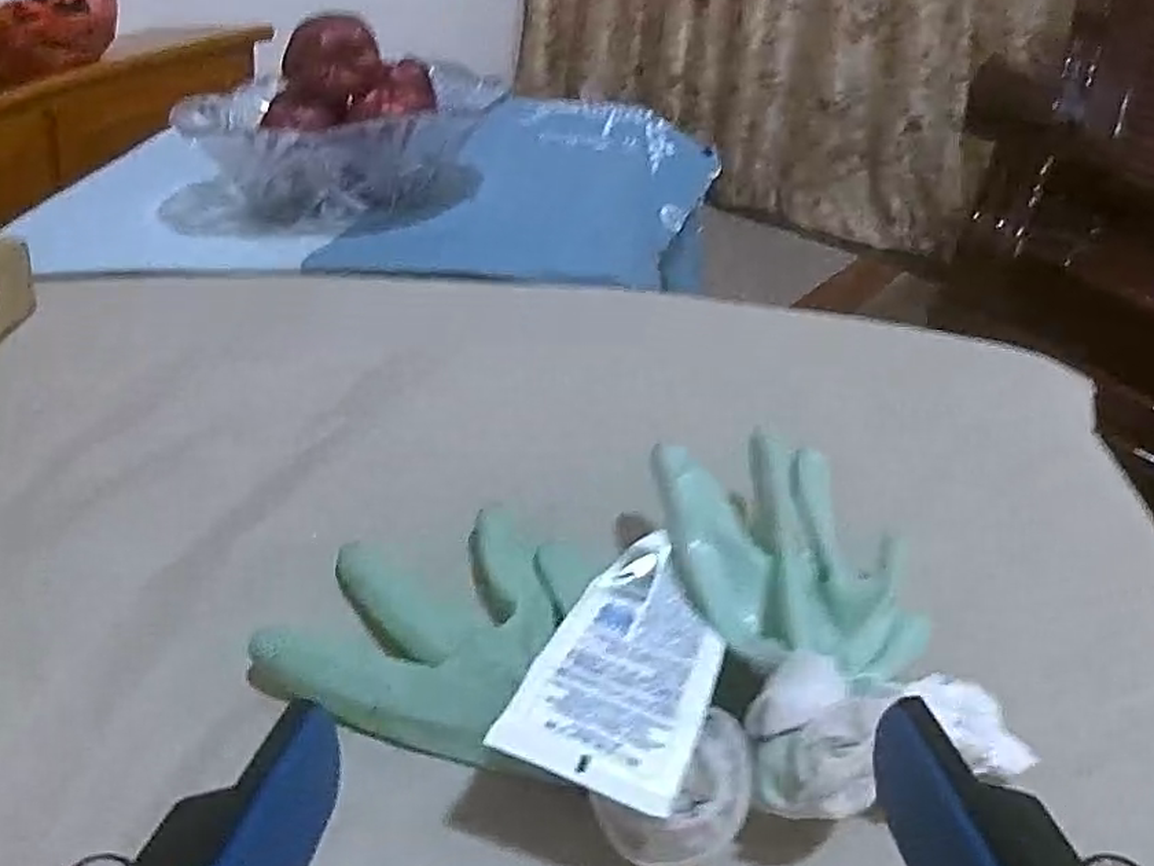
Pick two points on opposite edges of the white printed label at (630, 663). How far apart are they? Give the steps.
True span ≈ 4.5 cm
Endpoints: (555, 632), (710, 697)
Span in the image = sqrt((710 - 555)^2 + (697 - 632)^2) = 168 px
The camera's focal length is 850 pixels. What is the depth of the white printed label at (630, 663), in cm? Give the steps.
Distance = focal length * true span / span in the image = 850 * 4.5 / 168 = 22.8 cm
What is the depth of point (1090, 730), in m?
0.251
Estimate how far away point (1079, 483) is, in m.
0.373
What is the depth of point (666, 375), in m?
0.413
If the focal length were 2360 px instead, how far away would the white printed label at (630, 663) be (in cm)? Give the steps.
Distance = focal length * true span / span in the image = 2360 * 4.5 / 168 = 63.2 cm
